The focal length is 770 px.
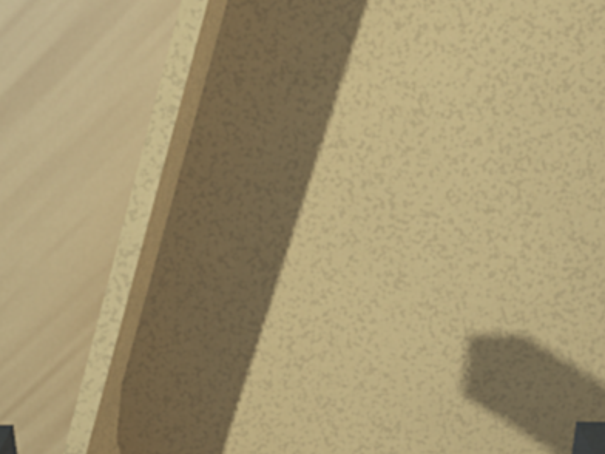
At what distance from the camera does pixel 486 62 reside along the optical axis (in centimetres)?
17.9

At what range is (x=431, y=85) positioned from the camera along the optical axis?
0.595ft

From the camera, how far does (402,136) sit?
7.30 inches

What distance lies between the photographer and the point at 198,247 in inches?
7.67

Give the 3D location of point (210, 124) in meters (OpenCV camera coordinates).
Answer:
(-0.022, -0.025, 0.185)

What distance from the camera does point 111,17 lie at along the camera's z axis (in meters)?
0.179

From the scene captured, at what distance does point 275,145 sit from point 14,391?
3.89 inches

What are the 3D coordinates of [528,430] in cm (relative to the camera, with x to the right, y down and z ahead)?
(6.1, 5.5, 21.2)

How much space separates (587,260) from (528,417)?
0.047 meters

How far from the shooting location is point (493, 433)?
21.2 centimetres

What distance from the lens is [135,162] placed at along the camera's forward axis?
191mm

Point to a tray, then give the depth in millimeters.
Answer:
[490,175], 188 millimeters

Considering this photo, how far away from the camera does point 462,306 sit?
0.200 metres
